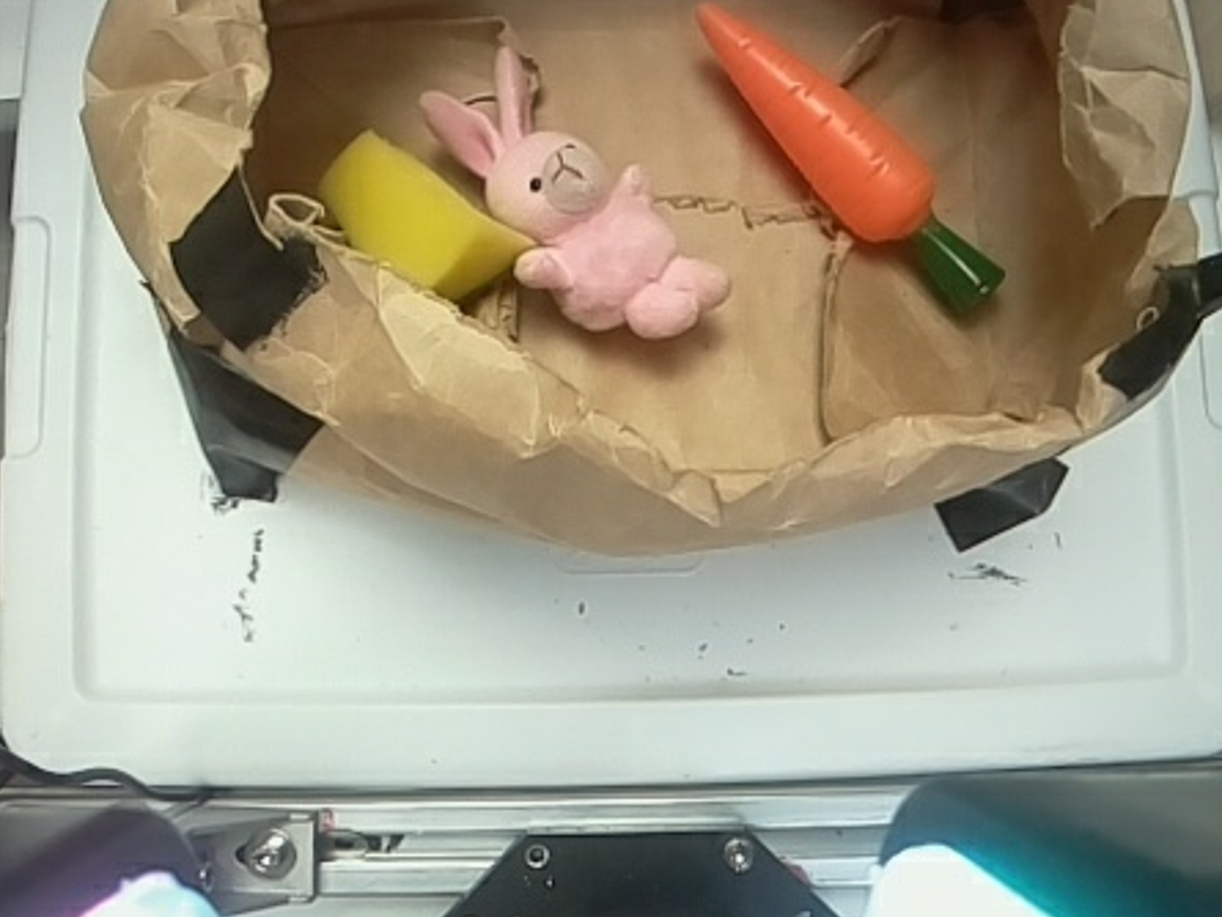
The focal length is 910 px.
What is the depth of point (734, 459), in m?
0.29
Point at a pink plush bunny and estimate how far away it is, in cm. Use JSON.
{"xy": [605, 256], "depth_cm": 26.8}
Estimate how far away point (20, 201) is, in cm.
30.7
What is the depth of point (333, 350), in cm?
18.6
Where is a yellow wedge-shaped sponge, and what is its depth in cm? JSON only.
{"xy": [405, 218], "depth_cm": 26.5}
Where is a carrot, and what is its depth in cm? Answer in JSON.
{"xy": [869, 177], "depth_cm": 27.7}
